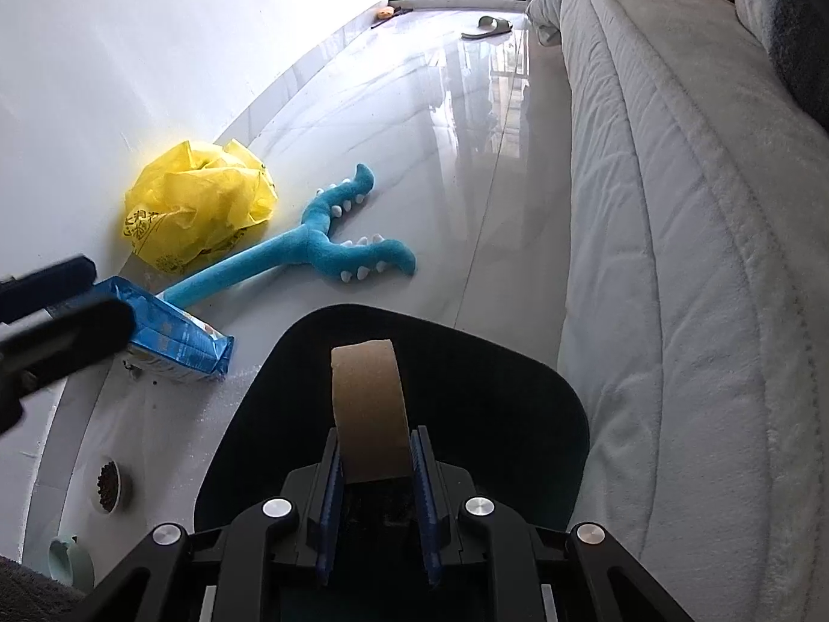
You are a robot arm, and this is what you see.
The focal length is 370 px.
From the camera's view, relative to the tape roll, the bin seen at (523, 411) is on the right.
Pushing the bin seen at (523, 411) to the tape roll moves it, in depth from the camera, closer
